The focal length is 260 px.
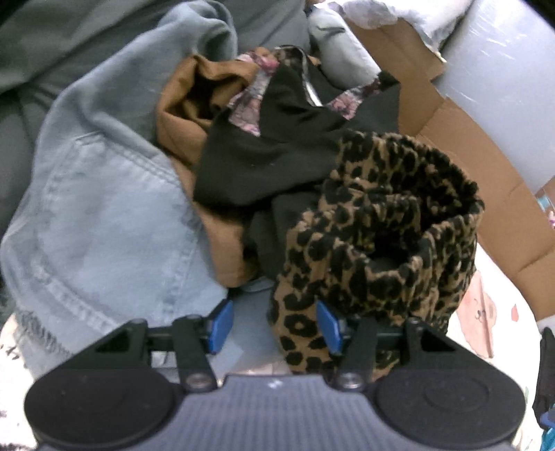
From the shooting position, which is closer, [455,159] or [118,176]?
[118,176]

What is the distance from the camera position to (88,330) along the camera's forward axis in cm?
15.4

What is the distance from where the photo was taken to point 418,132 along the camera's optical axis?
1.871 feet

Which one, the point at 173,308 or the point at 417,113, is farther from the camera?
the point at 417,113

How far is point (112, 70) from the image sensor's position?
0.132 meters

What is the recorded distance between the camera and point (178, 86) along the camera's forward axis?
0.187 m

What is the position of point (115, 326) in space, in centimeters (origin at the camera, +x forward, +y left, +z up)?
(16.4, 12.8, -6.9)

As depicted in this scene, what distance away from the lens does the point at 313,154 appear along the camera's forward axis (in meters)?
0.230

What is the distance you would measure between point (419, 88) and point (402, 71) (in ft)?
0.194

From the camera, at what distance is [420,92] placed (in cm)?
48.9

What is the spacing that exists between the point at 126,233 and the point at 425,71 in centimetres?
67.7

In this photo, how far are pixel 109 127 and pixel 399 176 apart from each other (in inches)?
9.16

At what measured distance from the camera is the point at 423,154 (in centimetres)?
15.9

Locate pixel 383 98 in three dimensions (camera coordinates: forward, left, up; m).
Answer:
(0.318, -0.159, 0.211)

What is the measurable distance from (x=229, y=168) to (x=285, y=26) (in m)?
0.293

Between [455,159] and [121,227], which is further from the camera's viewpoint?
[455,159]

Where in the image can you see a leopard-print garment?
[375,222]

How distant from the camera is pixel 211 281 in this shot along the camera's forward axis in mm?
227

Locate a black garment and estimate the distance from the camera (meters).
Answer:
(278,149), 0.234 meters
